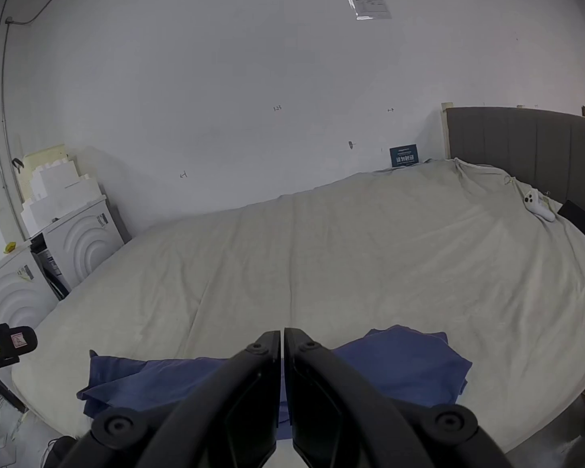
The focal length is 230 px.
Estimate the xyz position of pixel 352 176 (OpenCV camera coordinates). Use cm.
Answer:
(32.9, -31.0, 118.9)

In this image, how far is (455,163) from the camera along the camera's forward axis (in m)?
0.900

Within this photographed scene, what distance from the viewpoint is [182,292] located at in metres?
0.562

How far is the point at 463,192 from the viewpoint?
2.137ft

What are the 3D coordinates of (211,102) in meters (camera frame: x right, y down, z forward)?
(-0.434, -0.720, 1.064)

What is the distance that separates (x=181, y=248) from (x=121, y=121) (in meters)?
1.035

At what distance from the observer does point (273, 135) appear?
3.775 feet

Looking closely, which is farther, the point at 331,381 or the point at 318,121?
the point at 318,121

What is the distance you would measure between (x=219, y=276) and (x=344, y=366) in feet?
1.882

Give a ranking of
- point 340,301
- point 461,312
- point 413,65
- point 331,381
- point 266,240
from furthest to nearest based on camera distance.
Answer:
point 413,65 → point 266,240 → point 340,301 → point 461,312 → point 331,381

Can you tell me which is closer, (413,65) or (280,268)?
(280,268)

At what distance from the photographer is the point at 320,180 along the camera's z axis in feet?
4.107

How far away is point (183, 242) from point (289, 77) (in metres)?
0.976

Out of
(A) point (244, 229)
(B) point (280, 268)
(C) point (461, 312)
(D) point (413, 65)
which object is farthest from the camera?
(D) point (413, 65)

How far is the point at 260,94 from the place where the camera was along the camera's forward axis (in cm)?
105.5

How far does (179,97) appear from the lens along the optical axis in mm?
1041

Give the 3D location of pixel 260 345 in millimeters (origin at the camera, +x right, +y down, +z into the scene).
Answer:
(-13, 47, 88)

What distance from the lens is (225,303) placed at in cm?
48.7

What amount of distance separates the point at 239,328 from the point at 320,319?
0.517 ft

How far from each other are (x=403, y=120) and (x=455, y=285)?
1.082m

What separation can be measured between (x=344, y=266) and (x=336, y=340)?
0.199 metres

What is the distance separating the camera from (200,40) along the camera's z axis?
89.6cm

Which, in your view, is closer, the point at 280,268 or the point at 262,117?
the point at 280,268
